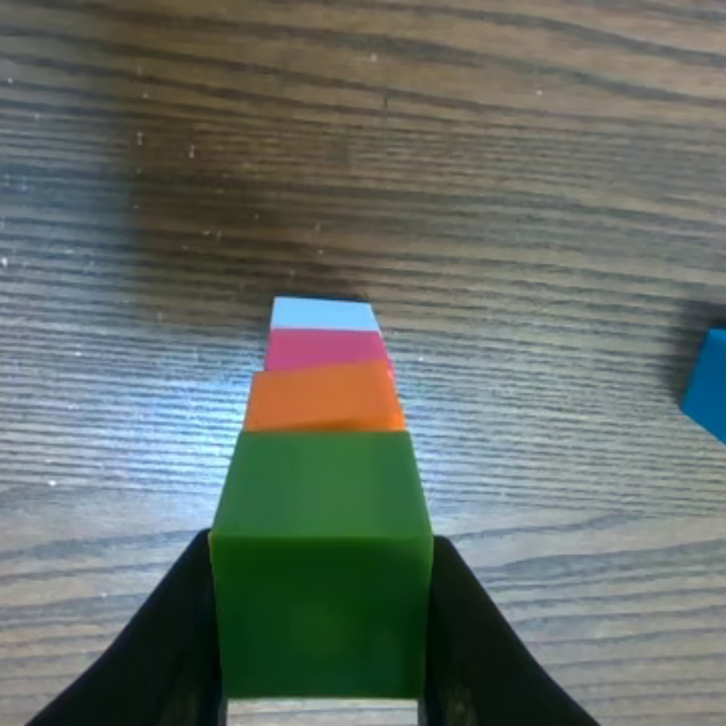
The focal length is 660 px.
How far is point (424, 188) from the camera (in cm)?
16.9
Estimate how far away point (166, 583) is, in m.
0.078
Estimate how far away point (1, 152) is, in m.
0.162
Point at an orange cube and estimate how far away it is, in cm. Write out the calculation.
Location: (329, 396)
Edges: (251, 395), (396, 395)
Apparent span = 396 − 251 = 145 px
Real span ≈ 2.5 cm
Depth = focal length × real span ÷ apparent span = 660 × 2.5 ÷ 145 = 11.4 cm
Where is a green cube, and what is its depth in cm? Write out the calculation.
Location: (319, 533)
Edges: (212, 564), (430, 564)
Apparent span = 430 − 212 = 218 px
Real span ≈ 2.6 cm
Depth = focal length × real span ÷ apparent span = 660 × 2.6 ÷ 218 = 7.9 cm
